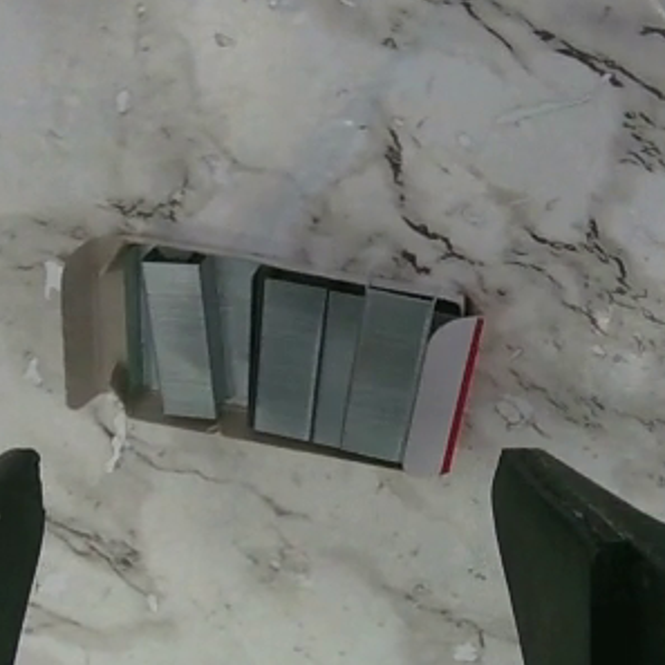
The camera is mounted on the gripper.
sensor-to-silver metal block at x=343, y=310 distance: 17.1 centimeters
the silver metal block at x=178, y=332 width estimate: 1.3 centimeters
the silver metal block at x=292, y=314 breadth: 1.2 centimeters
